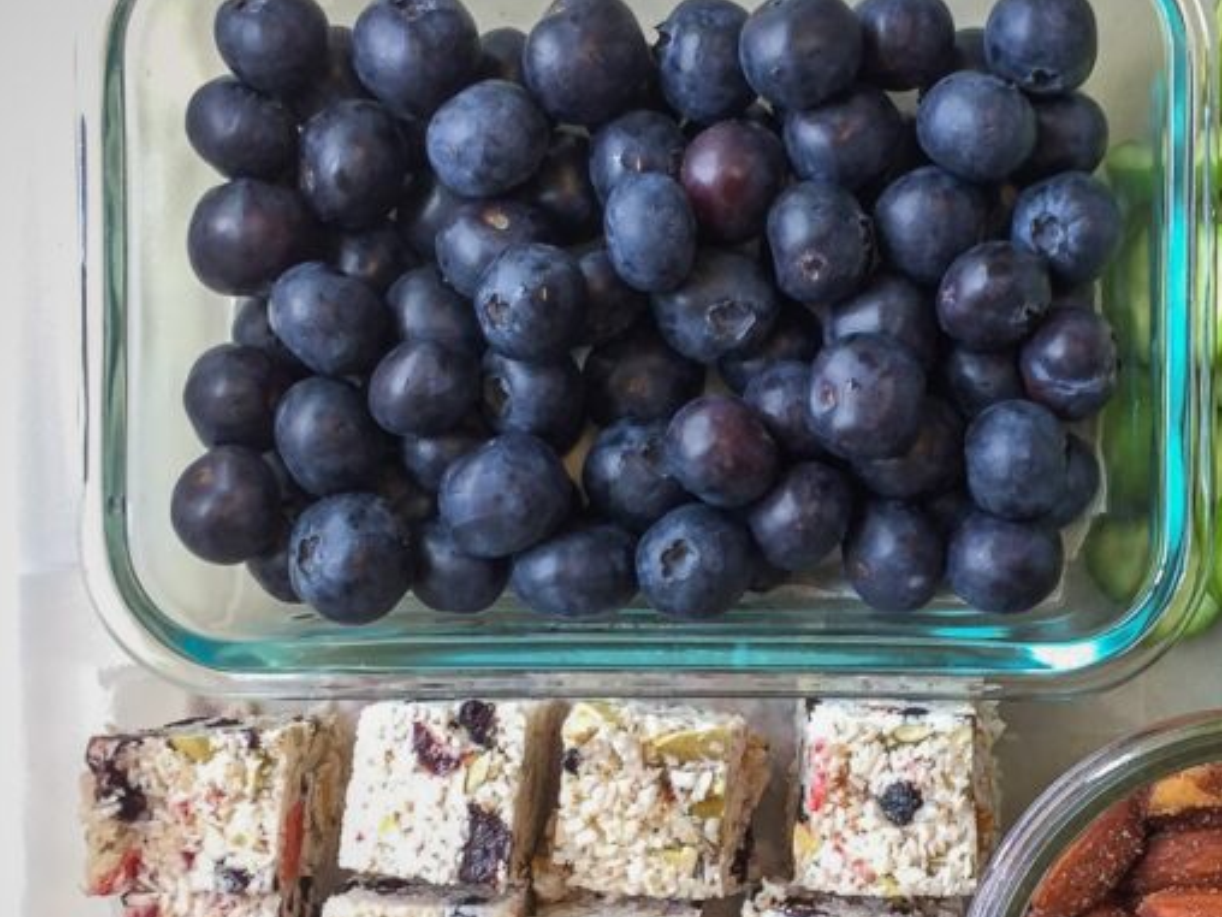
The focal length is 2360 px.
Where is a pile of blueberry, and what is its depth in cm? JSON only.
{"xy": [638, 290], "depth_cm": 36.1}
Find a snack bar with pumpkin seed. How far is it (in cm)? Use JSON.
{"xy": [650, 802], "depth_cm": 37.2}
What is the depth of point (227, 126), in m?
0.363
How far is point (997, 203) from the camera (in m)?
0.367
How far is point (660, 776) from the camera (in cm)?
37.2
